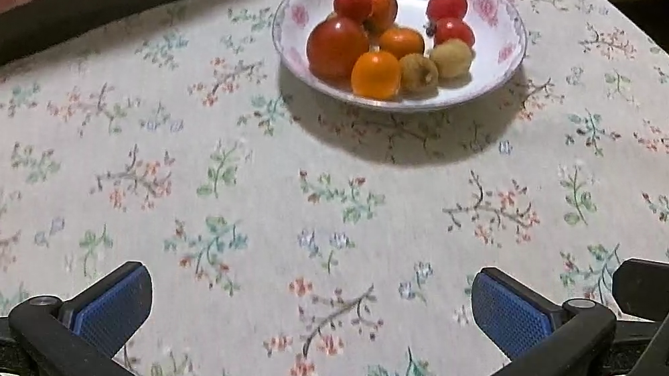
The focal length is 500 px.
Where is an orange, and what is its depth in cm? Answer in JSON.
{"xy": [374, 76], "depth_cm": 30.3}
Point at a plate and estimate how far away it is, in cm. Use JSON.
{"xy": [493, 19], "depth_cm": 35.3}
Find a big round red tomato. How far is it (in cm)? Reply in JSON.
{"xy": [337, 40], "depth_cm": 31.7}
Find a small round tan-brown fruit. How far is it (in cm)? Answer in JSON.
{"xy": [452, 58], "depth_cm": 31.9}
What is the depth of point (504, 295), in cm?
11.4
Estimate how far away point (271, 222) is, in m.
0.275
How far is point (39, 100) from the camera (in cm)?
35.8
